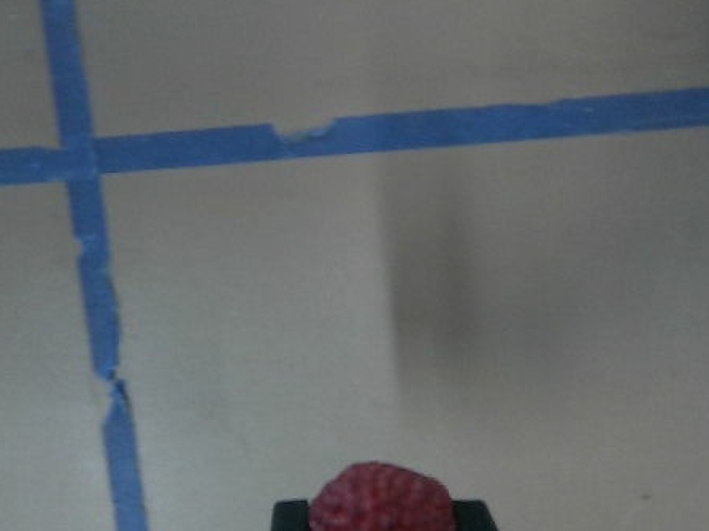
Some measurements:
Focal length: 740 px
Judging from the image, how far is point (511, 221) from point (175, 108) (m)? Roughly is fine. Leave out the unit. 0.10
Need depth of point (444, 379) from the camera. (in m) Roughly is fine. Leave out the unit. 0.21
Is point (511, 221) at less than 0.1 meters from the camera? No
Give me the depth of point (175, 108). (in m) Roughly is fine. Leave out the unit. 0.20
